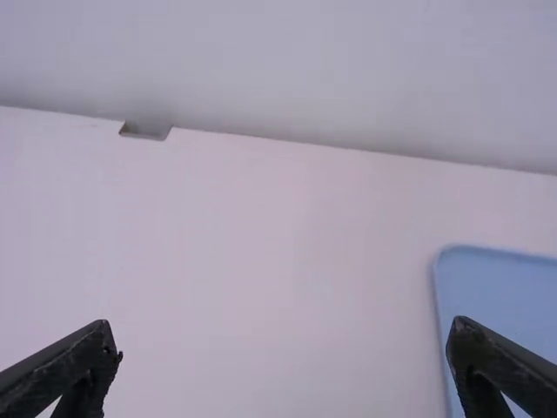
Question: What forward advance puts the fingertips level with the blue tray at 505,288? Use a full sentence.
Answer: Ignoring sideways offset, the blue tray at 505,288 is ahead of the fingertips along the approach axis by 193 millimeters.

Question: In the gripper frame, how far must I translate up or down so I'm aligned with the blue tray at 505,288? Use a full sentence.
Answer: In the end effector's frame, the vertical correction needed to align with the blue tray at 505,288 is 135 millimeters down.

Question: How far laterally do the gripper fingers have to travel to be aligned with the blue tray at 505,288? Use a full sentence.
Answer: In the left-right direction, the blue tray at 505,288 is displaced from the claw by 216 millimeters right.

